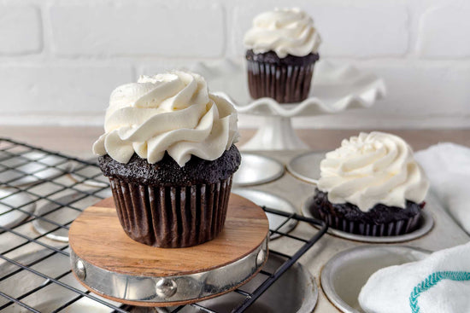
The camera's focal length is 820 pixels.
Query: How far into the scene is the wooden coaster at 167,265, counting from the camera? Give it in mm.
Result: 409 mm
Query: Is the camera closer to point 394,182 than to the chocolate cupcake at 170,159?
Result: no
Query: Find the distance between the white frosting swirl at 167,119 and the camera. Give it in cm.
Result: 41.1 cm
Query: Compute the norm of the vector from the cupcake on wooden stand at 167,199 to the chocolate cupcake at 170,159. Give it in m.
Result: 0.022 m
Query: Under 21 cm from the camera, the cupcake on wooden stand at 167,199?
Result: no
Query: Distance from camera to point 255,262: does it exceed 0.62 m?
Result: no
